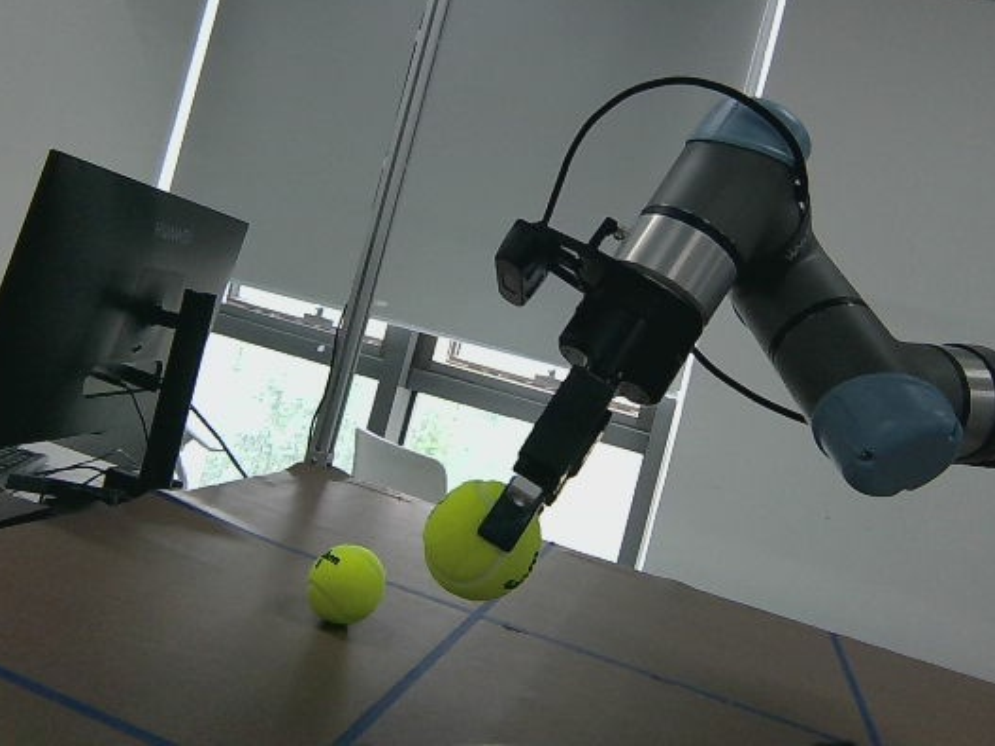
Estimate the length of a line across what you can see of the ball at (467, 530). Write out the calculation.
Physical size ≈ 7.5 cm
Endpoints: (439, 504), (520, 581)
Size in the image = √((520 - 439)² + (581 - 504)²) = 112 px
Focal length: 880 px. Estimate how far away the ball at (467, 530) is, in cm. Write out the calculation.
Distance = focal length · physical size / size in the image = 880 · 7.5 / 112 = 58.9 cm
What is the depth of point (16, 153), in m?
2.210
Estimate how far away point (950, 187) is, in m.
2.288
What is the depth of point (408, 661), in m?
0.732
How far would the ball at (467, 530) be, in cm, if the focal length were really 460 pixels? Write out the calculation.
Distance = focal length · physical size / size in the image = 460 · 7.5 / 112 = 30.8 cm
